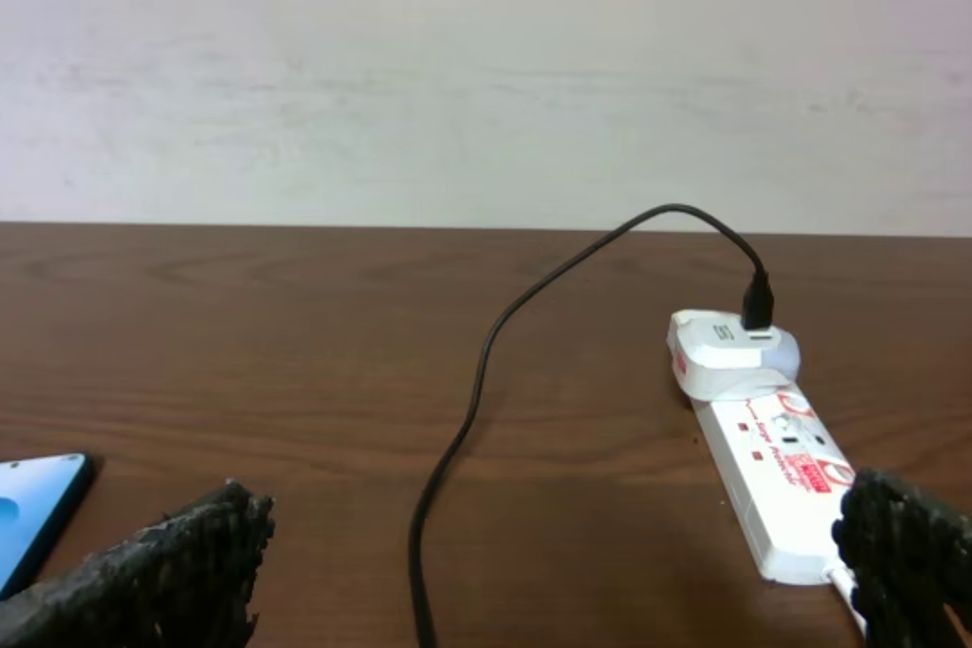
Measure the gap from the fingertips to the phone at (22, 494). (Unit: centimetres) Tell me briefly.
The phone at (22, 494) lies roughly 33.4 cm from the fingertips.
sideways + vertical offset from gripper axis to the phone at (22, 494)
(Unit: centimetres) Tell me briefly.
You'd move 26.2 cm to the left and 13.2 cm down.
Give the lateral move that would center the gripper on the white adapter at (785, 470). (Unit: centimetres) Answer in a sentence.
The sideways correction needed to align the end effector with the white adapter at (785, 470) is 12.7 cm to the right.
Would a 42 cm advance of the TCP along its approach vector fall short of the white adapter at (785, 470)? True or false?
false
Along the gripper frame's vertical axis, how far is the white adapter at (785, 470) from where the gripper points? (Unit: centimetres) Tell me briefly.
Move the gripper 12.2 cm down.
